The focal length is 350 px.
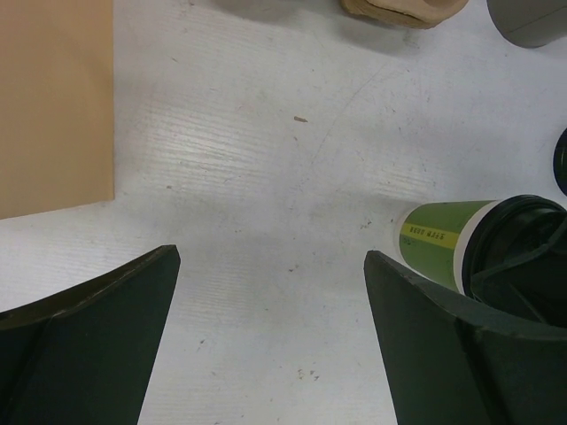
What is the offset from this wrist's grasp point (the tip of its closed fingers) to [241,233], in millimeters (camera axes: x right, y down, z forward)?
(-29, -3, 149)

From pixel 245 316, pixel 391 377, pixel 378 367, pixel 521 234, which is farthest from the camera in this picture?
pixel 378 367

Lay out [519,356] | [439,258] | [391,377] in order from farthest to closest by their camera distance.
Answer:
[439,258], [391,377], [519,356]

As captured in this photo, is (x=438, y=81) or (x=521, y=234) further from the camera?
(x=438, y=81)

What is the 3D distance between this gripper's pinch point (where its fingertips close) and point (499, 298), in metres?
0.135

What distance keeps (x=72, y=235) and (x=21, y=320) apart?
0.225 metres

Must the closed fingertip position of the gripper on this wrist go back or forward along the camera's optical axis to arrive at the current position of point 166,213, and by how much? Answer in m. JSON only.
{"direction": "forward", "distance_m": 0.133}

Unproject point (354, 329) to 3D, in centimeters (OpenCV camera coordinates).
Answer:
(7.0, 10.8, 33.2)

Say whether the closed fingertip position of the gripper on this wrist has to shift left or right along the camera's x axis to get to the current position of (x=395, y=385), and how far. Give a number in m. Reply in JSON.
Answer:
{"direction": "right", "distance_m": 0.041}

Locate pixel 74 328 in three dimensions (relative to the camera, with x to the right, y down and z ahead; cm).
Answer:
(-4.7, 2.5, 7.8)

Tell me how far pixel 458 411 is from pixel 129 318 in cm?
9.0

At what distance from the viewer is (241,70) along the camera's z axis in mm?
285

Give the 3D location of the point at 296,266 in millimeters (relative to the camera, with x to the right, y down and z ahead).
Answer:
(13, 45, 312)

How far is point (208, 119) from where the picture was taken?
0.283m

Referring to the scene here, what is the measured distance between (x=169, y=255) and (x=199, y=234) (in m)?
0.149

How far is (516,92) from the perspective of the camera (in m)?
0.349

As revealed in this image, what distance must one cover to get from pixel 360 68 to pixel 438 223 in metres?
0.152

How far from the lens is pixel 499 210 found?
222 mm

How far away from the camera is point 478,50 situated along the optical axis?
1.098 feet

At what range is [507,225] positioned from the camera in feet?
0.703

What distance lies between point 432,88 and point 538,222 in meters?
0.172

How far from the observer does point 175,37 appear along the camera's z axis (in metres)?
0.271

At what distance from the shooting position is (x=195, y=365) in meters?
0.300

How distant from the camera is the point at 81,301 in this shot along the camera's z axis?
3.38 inches

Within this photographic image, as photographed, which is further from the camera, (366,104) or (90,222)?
(366,104)

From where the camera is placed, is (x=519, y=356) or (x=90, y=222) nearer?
(x=519, y=356)

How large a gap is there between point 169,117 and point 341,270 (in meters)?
0.199
